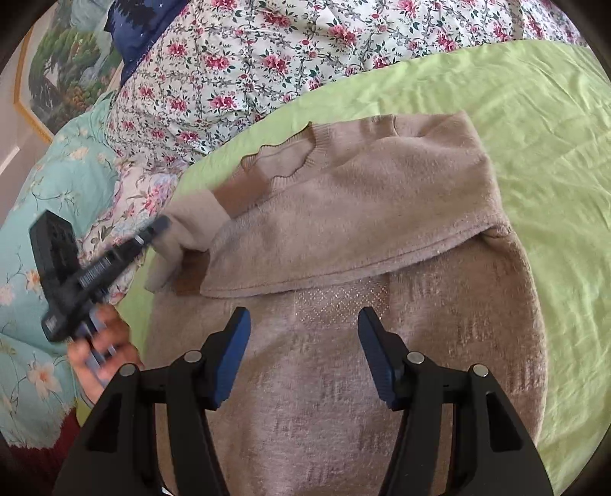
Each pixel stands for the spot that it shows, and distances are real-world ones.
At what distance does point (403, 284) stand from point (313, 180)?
160mm

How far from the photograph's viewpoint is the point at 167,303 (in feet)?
1.047

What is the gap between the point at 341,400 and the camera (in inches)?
5.32

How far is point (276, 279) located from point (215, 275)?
0.097 metres

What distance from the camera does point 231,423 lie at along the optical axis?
14.2cm

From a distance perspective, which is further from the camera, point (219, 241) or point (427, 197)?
point (219, 241)

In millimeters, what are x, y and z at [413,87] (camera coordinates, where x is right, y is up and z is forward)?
(162, 234, 239)

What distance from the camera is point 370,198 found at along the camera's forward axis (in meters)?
0.204

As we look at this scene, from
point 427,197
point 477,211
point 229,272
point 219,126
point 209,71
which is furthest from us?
point 219,126

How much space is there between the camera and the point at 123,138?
46.8 cm

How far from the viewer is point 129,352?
174mm

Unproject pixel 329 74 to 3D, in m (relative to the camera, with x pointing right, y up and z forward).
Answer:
(0.057, 0.330, 0.340)

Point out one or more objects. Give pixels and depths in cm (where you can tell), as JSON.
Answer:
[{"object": "teal floral cover", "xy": [57, 171]}, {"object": "lime green sheet", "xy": [535, 114]}, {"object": "beige knit sweater", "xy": [343, 213], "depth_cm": 21.4}, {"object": "dark blue cloth", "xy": [141, 27]}, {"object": "floral quilt", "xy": [267, 50]}]

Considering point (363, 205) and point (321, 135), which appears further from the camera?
point (321, 135)

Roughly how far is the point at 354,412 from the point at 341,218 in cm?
16.3

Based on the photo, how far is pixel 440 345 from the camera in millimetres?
115

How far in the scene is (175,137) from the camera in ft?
1.582

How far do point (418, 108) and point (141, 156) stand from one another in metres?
0.689
